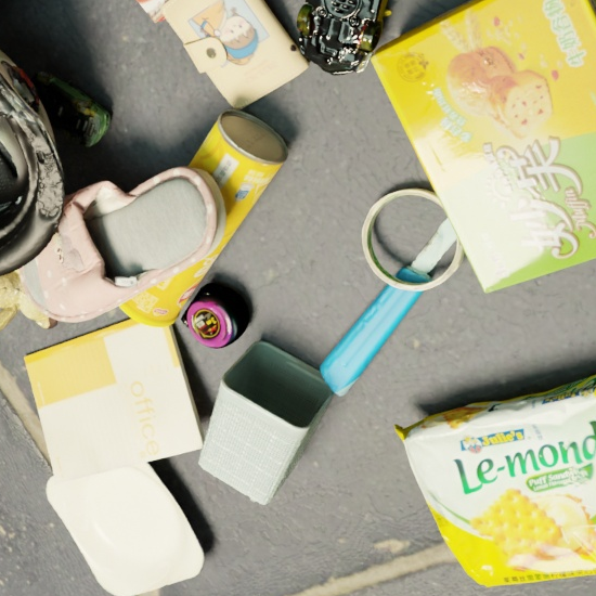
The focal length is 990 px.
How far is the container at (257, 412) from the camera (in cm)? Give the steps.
Edge pixels: (294, 356), (221, 482)
Physical size ≈ 13.6 cm
Size in the image = sqrt((294 - 221)^2 + (482 - 356)^2) = 146 px
Distance from the camera = focal length * physical size / size in the image = 990 * 13.6 / 146 = 92.2 cm
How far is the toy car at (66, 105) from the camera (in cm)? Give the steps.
Edge pixels: (32, 77), (108, 129)
Physical size ≈ 8.8 cm
Size in the image = sqrt((108 - 32)^2 + (129 - 77)^2) = 92 px
Distance from the camera = focal length * physical size / size in the image = 990 * 8.8 / 92 = 94.7 cm
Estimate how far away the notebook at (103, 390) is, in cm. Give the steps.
Edge pixels: (38, 416), (187, 378)
Physical size ≈ 16.0 cm
Size in the image = sqrt((187 - 38)^2 + (416 - 378)^2) = 154 px
Distance from the camera = focal length * physical size / size in the image = 990 * 16.0 / 154 = 102.9 cm
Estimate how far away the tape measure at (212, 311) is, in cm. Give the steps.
Edge pixels: (236, 289), (197, 341)
Physical size ≈ 6.2 cm
Size in the image = sqrt((236 - 197)^2 + (341 - 289)^2) = 65 px
Distance from the camera = focal length * physical size / size in the image = 990 * 6.2 / 65 = 94.4 cm
